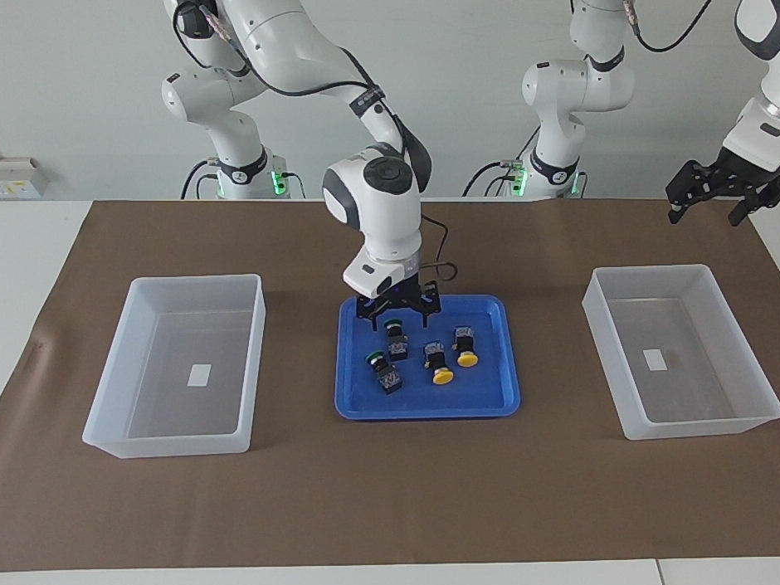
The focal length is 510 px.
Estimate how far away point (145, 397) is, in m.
0.927
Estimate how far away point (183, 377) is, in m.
0.953
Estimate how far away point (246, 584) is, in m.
0.762
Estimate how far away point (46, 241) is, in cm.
114.1
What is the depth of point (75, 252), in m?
1.125
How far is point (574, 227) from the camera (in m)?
1.197
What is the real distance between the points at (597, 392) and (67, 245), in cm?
116.5
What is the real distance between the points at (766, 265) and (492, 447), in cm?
78.5
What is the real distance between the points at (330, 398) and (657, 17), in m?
1.496
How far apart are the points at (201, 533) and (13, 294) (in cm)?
67.0
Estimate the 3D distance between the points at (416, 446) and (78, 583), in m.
0.548
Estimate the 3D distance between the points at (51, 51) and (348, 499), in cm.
161.9
